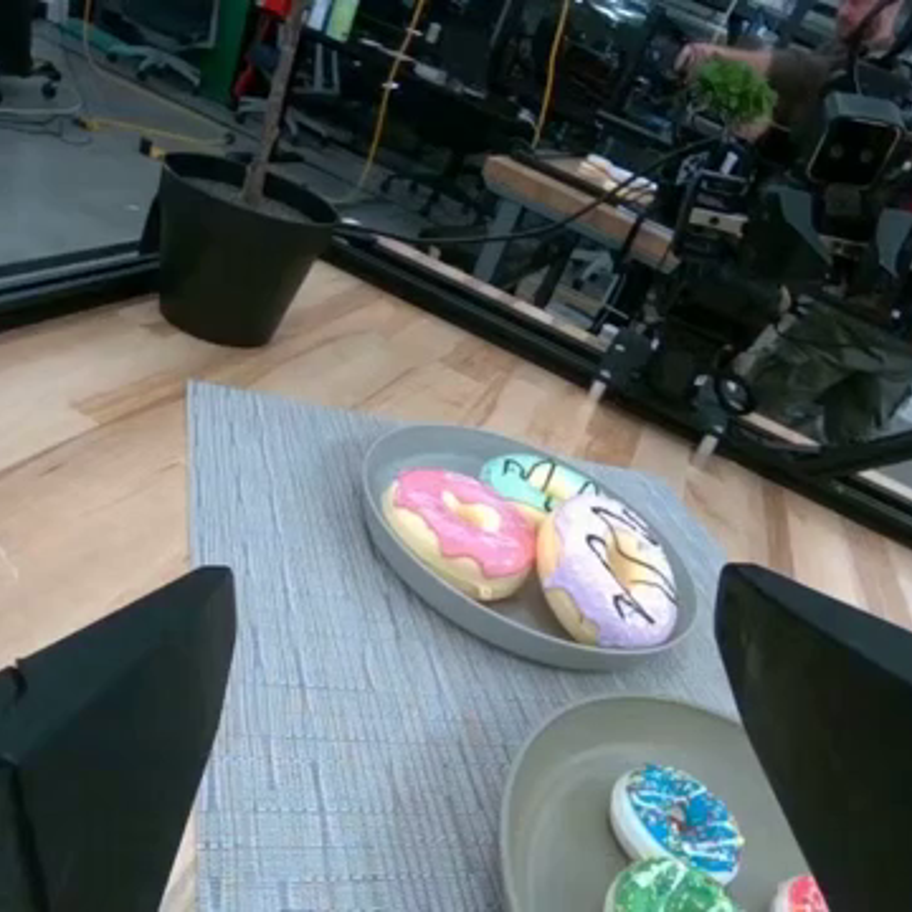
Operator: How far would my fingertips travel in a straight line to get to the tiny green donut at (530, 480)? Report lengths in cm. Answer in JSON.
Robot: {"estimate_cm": 36.6}
